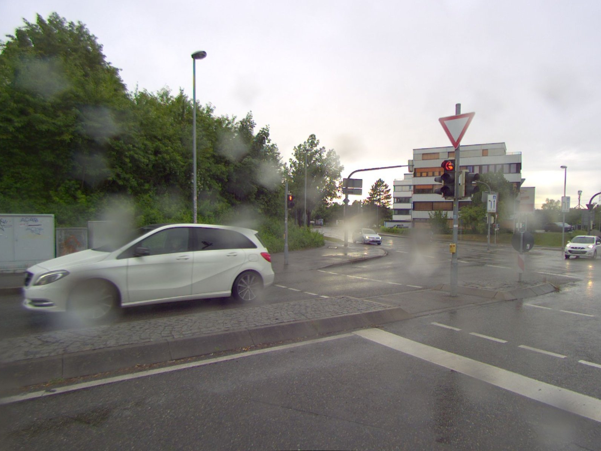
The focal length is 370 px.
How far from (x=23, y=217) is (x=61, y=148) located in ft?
13.4

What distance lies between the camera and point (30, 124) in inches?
509

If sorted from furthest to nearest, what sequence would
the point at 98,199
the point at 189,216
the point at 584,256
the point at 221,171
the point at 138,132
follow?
1. the point at 584,256
2. the point at 221,171
3. the point at 189,216
4. the point at 138,132
5. the point at 98,199

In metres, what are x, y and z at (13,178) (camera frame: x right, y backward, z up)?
(-9.94, -13.29, 1.57)

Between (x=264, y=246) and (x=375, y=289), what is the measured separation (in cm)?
293

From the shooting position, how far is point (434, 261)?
17.1 meters

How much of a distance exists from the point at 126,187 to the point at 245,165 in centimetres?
785

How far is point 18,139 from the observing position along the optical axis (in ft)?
43.5

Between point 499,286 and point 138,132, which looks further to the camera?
point 138,132

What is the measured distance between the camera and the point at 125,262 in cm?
632

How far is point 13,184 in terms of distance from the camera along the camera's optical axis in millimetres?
13328

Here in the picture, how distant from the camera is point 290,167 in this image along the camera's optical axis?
60.5 m

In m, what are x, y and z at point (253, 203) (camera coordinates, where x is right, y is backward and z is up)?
(-3.12, -24.88, 1.42)

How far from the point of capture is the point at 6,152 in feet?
42.5

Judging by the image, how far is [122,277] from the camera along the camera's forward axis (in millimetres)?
6193

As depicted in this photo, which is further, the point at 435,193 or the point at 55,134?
the point at 55,134

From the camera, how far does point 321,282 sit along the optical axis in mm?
10145

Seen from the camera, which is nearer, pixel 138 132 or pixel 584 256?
pixel 138 132

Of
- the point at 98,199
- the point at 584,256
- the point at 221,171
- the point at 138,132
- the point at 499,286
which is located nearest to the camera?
the point at 499,286

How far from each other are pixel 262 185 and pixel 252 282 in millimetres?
19751

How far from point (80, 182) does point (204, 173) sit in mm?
6668

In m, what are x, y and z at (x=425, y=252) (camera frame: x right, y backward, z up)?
(7.81, -22.68, -1.62)

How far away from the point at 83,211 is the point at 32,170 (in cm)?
207
